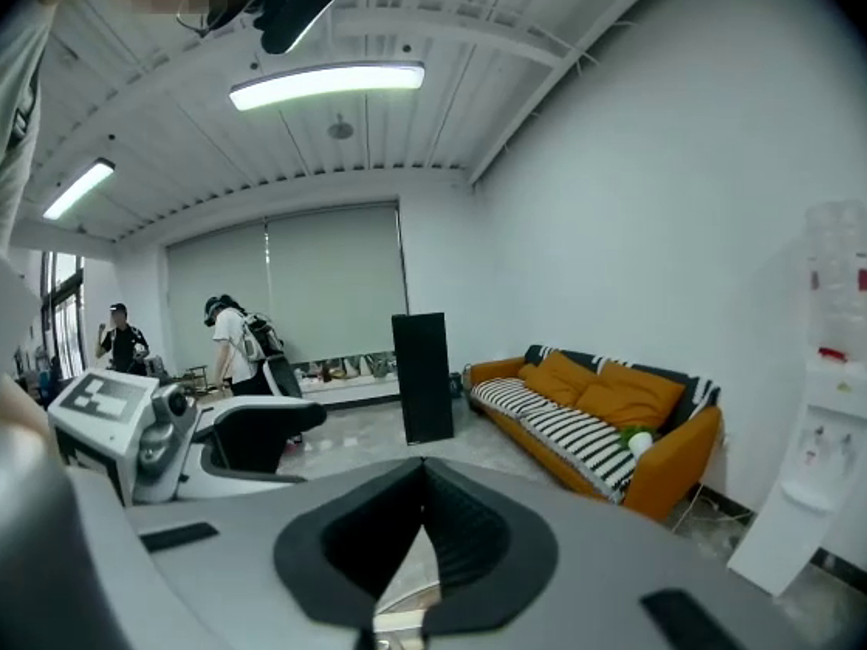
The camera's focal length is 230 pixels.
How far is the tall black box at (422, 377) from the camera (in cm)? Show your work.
Real span ≈ 39.3 cm
Edges: (398, 380), (447, 375)
Apparent span = √((447 − 398)² + (380 − 375)²) = 49 px
Distance = focal length × real span / apparent span = 230 × 39.3 / 49 = 184.5 cm
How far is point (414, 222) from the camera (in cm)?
276.8
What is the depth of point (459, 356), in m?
2.976
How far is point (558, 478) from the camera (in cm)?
122.6
